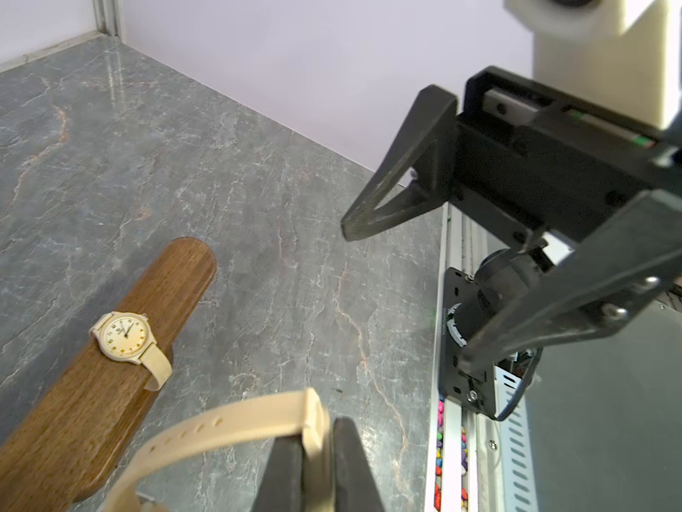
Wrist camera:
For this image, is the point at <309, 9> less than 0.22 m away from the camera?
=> No.
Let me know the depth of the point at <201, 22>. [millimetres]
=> 571 mm.
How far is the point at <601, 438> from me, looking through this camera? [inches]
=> 18.1 in.
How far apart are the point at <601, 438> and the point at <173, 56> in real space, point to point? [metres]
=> 0.890 m.
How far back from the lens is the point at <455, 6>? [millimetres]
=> 490 mm.
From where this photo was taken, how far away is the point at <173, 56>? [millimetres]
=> 616 mm.
